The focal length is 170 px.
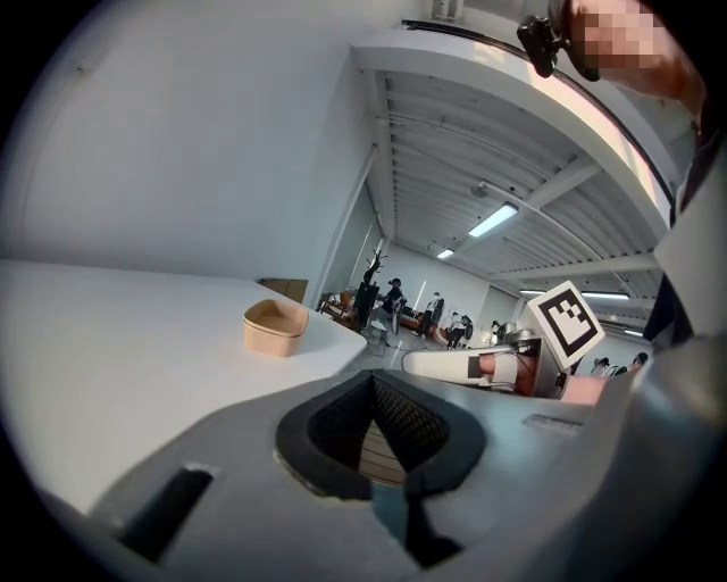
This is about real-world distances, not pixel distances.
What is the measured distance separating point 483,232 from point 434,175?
115.9 cm

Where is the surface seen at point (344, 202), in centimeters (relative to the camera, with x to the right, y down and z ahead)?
(-22.3, -90.4, 164.6)

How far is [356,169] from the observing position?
1555 mm

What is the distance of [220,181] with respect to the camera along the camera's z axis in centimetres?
48.2

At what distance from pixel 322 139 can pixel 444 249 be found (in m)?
3.854

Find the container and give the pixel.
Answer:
[275,327]

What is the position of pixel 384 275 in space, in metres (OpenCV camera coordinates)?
(0.475, -0.382, 4.430)

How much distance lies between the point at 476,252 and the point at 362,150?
383.1 centimetres

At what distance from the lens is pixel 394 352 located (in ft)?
10.343

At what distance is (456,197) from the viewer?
226.4 cm

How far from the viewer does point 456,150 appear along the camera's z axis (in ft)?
4.689

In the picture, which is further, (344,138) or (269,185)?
(344,138)

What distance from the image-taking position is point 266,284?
0.964m

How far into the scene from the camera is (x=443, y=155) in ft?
5.168

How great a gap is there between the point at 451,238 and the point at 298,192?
12.541 feet

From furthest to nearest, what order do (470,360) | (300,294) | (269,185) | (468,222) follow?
1. (468,222)
2. (300,294)
3. (269,185)
4. (470,360)

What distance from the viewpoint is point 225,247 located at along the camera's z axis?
63.2 cm

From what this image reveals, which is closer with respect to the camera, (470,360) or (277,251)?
(470,360)
